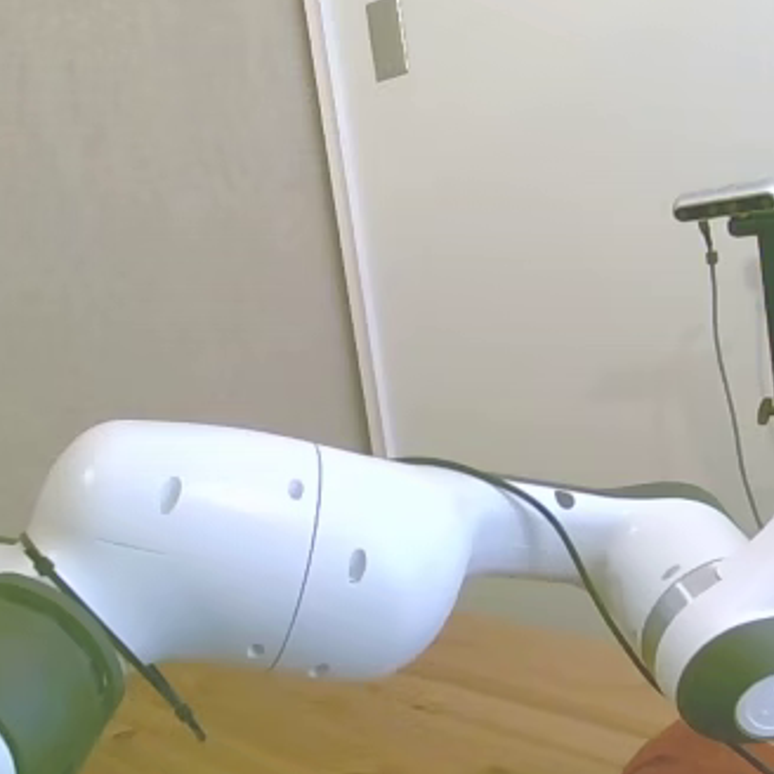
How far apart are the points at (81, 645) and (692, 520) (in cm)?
35.4
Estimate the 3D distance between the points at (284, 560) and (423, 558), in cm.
6.1
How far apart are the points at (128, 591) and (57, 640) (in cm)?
3.9
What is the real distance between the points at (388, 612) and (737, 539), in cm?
24.1
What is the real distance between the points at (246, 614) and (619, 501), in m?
0.27
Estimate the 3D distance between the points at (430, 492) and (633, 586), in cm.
17.1
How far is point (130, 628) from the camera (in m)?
0.39
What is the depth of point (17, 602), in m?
0.35
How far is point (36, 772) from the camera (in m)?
0.33
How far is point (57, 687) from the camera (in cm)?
33.9
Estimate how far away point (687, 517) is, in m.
0.56
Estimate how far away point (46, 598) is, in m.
0.35
